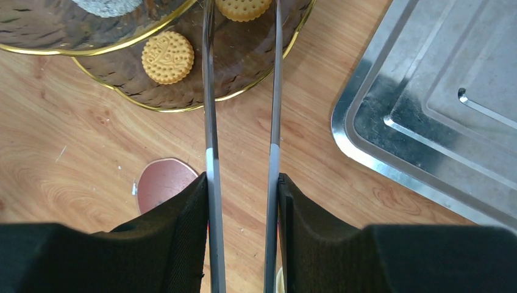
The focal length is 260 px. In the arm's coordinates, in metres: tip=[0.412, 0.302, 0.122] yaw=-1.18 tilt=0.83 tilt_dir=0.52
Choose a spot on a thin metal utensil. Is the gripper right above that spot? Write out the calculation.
Thin metal utensil: at (212, 176)
Spot straight below the gripper: (265, 160)
Offset right in the picture ≈ -0.013 m
Offset up in the picture ≈ 0.005 m (as if seen from straight overhead; perspective puts the point's pixel below the landing spot)
Picture right, in the arm's axes = (cos(yaw), sin(yaw)) = (cos(-1.18), sin(-1.18)) = (0.381, -0.925)
Picture up, in the arm's axes = (-sin(yaw), cos(yaw)) = (0.925, 0.381)
Move = offset right × picture right + offset up × picture up = -0.013 × (0.381, -0.925) + 0.005 × (0.925, 0.381) = (0.000, 0.014) m
Target = tip + move = (0.412, 0.302) + (0.000, 0.014) = (0.412, 0.316) m
Length of the move = √(0.000² + 0.014²) = 0.014 m
Lined up (within 0.02 m)? 0.014 < 0.02, so yes
